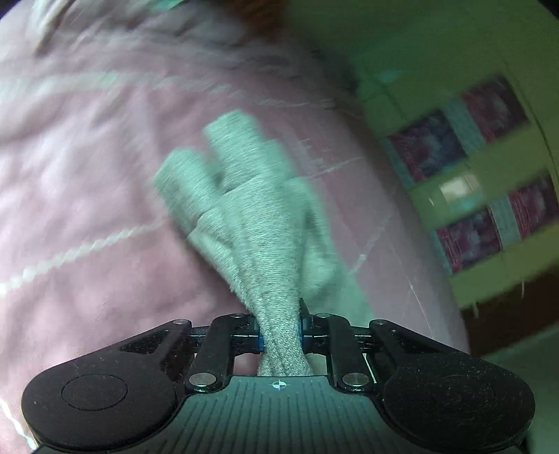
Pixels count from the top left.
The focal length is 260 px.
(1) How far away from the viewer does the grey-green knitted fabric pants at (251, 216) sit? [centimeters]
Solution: 13.5cm
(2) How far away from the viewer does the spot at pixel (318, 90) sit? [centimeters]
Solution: 63.4cm
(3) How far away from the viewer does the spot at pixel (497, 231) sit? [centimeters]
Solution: 149.7cm
